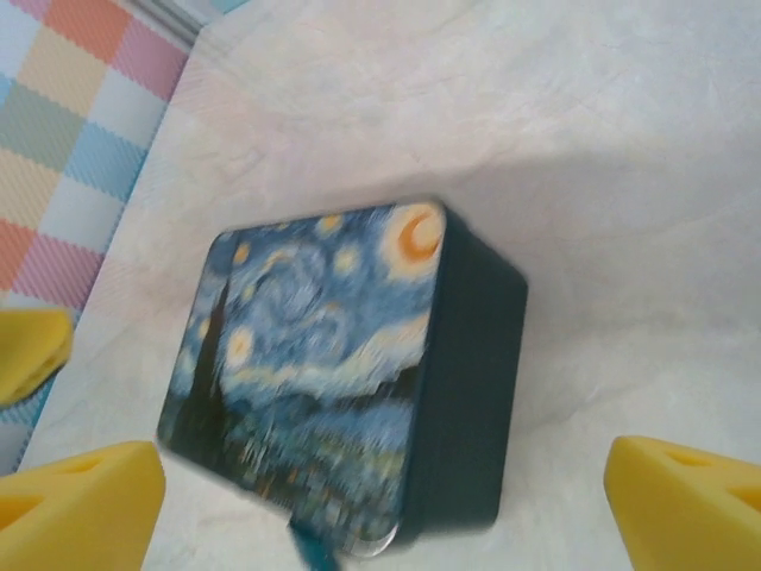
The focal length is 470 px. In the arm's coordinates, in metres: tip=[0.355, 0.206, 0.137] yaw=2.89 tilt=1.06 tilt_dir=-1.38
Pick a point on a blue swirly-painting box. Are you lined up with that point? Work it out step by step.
Blue swirly-painting box: at (341, 386)
Going straight down, the gripper lands at: (580, 485)
Error right in the picture: about -0.061 m
Error up in the picture: about 0.036 m
Picture right, in the arm's axes = (cos(yaw), sin(yaw)) = (cos(2.89), sin(2.89)) = (-0.969, 0.249)
Picture up, in the arm's axes = (-sin(yaw), cos(yaw)) = (-0.249, -0.969)
Move = error right * picture right + error up * picture up = -0.061 * (-0.969, 0.249) + 0.036 * (-0.249, -0.969) = (0.050, -0.050) m
Target = tip + move = (0.355, 0.206) + (0.050, -0.050) = (0.405, 0.156) m
Length of the move = sqrt(0.050^2 + (-0.050)^2) = 0.071 m
Lined up (within 0.02 m)? 0.071 >= 0.02, so no
